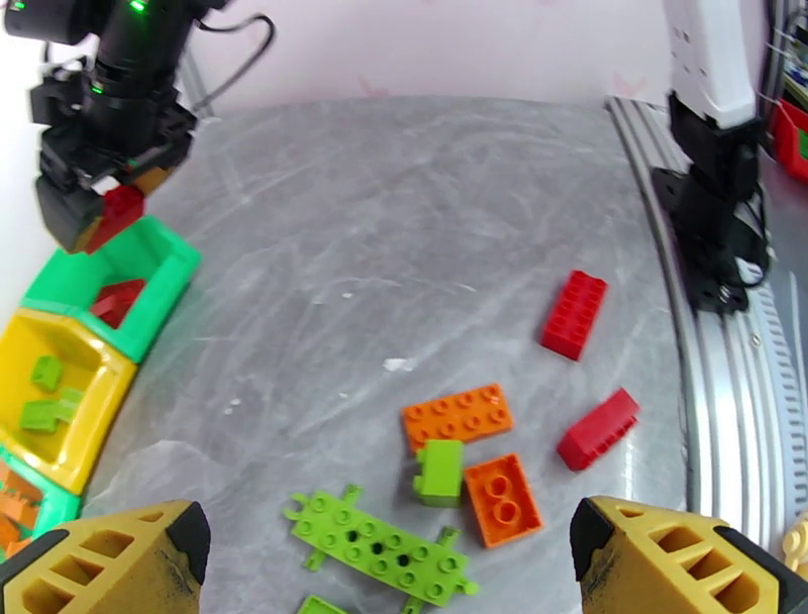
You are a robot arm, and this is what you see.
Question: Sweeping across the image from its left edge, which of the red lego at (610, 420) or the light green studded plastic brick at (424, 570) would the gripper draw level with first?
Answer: the light green studded plastic brick

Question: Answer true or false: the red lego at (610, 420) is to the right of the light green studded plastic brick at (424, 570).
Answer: true

